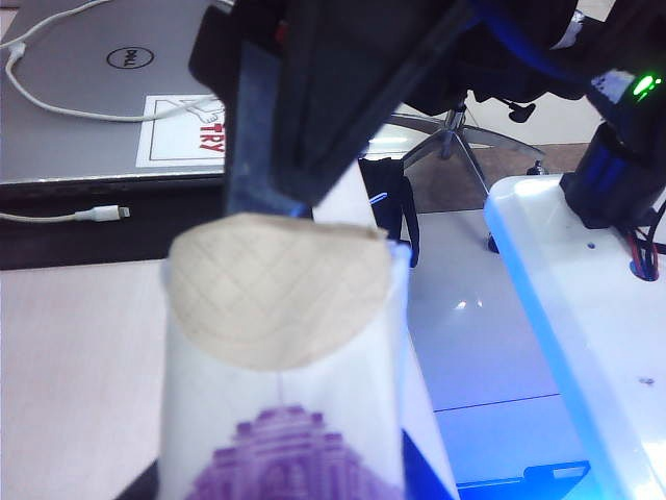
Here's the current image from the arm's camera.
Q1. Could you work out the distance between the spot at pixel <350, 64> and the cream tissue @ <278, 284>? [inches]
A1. ~1.7 inches

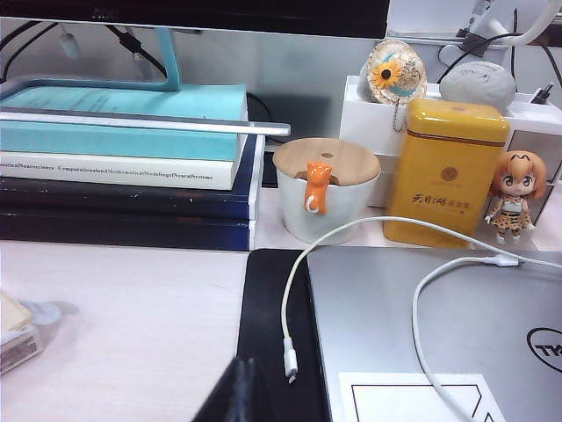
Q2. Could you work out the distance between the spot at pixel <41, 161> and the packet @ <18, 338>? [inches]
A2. ~7.2 inches

